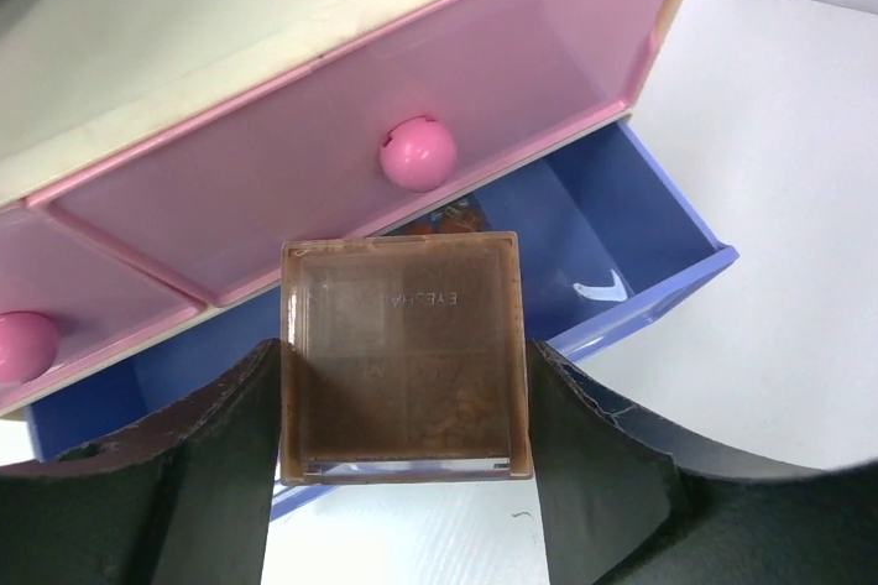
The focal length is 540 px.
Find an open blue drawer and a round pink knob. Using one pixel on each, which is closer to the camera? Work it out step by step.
Open blue drawer: at (620, 250), depth ~ 22.5 cm
Round pink knob: at (419, 155), depth ~ 13.2 cm
Depths: 13.2 < 22.5
Answer: round pink knob
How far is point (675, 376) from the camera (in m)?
0.294
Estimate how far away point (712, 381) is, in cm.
29.1
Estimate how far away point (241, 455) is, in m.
0.099
